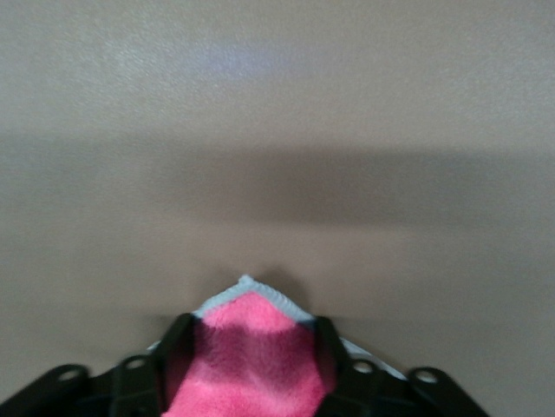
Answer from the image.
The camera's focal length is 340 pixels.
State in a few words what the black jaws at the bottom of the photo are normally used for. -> Gripping and holding objects
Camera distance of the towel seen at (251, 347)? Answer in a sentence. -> From where the picture was taken, the towel seen at (251, 347) is about 137 mm away.
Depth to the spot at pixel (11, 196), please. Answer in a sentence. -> From where the picture was taken, the spot at pixel (11, 196) is about 138 mm away.
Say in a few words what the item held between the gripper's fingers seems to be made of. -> Soft, fuzzy fabric
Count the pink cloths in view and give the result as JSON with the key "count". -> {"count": 1}
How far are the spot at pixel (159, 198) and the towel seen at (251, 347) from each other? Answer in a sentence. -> The estimated distance from the towel seen at (251, 347) to the spot at pixel (159, 198) is 72 mm.
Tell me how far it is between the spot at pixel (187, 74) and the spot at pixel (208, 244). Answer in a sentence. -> distance from the spot at pixel (187, 74) to the spot at pixel (208, 244) is roughly 67 mm
